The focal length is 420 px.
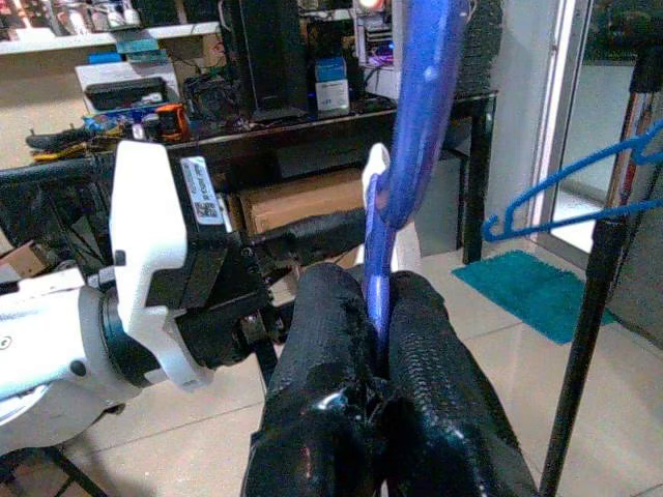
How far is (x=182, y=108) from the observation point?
1219 mm

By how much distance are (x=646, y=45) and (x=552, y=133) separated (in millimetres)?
1211

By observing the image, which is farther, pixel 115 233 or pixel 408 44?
pixel 115 233

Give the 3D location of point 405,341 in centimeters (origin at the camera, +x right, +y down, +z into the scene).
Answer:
(1.2, 1.5, 6.7)

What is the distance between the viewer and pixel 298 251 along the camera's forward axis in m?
0.207

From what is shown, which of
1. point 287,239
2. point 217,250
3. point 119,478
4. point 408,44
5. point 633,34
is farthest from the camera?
point 119,478

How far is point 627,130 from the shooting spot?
381 mm

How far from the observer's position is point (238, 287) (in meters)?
0.178

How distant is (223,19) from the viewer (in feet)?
3.698

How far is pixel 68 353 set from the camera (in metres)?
0.166

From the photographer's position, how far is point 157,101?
1.401 metres

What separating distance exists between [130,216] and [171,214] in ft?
0.051

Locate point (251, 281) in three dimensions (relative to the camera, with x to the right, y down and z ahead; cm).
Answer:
(-3.4, 1.6, 18.0)

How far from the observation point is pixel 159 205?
0.133 meters

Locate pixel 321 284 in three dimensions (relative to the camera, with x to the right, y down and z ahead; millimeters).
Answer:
(-2, 8, 82)

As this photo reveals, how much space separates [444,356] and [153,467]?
1133mm

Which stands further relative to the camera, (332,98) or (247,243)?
(332,98)

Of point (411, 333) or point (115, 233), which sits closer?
point (411, 333)

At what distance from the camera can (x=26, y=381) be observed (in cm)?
16.4

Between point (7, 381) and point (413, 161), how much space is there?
18.4 cm

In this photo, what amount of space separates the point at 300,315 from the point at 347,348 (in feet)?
0.043

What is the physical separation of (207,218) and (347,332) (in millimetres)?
90

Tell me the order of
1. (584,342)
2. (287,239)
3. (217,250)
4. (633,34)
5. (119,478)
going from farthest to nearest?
(119,478) → (584,342) → (633,34) → (287,239) → (217,250)
